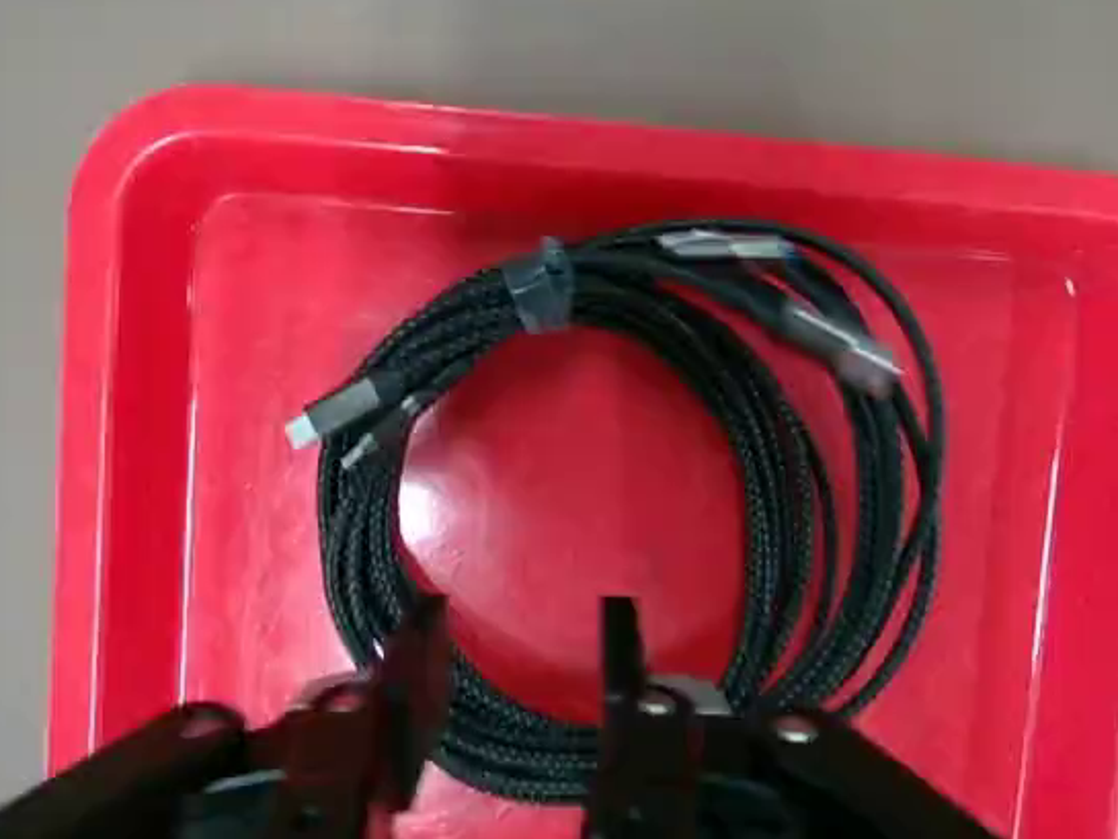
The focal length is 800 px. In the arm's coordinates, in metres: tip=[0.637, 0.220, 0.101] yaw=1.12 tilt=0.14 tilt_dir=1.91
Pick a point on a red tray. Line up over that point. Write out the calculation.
Red tray: at (134, 388)
Going straight down, the gripper lands at: (516, 527)
Offset right in the picture ≈ -0.109 m
Offset up in the picture ≈ 0.047 m
Picture right, in the arm's axes = (cos(yaw), sin(yaw)) = (cos(1.12), sin(1.12)) = (0.436, 0.900)
Picture up, in the arm's axes = (-sin(yaw), cos(yaw)) = (-0.900, 0.436)
Move = offset right × picture right + offset up × picture up = -0.109 × (0.436, 0.900) + 0.047 × (-0.900, 0.436) = (-0.090, -0.078) m
Target = tip + move = (0.637, 0.220) + (-0.090, -0.078) = (0.547, 0.142) m
Distance to move = √((-0.090)² + (-0.078)²) = 0.119 m
Lined up already (within 0.02 m)? 0.119 ≥ 0.02, so no
